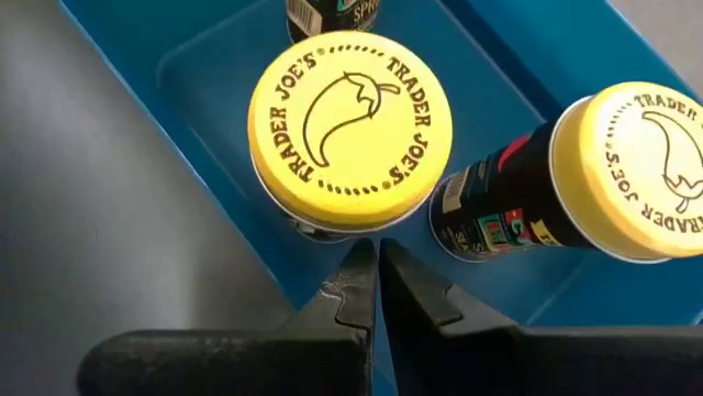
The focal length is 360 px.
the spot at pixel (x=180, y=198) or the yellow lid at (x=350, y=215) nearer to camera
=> That would be the yellow lid at (x=350, y=215).
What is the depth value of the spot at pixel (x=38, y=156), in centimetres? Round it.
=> Maybe 18 centimetres.
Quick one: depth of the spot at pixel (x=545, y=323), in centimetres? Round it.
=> Looks like 18 centimetres.
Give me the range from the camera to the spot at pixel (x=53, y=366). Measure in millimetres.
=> Its depth is about 158 millimetres.
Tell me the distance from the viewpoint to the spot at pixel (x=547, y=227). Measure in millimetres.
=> Its depth is about 106 millimetres.
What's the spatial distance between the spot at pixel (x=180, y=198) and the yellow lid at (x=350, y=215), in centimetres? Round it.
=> Around 13 centimetres, point to point.
